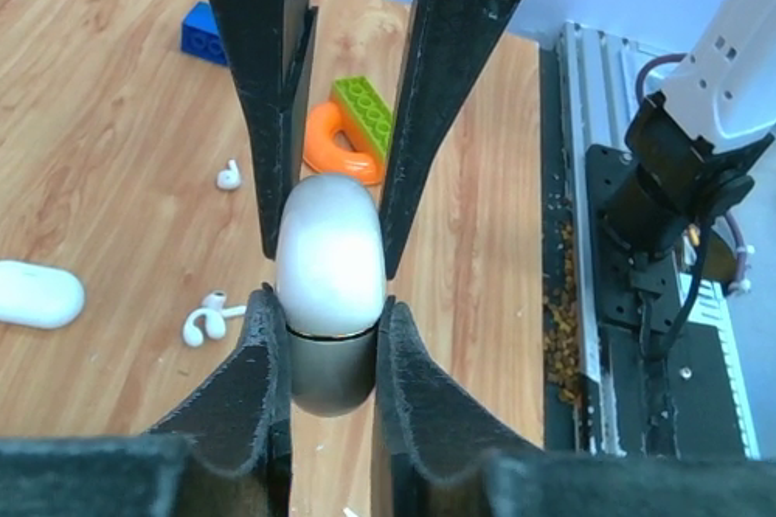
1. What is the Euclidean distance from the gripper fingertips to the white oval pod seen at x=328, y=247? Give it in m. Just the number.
0.025
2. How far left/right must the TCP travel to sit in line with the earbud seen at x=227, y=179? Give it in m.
0.092 left
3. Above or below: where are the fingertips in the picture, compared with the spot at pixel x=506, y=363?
above
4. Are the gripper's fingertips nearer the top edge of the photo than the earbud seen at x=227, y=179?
no
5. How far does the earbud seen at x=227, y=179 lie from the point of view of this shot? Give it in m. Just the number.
0.520
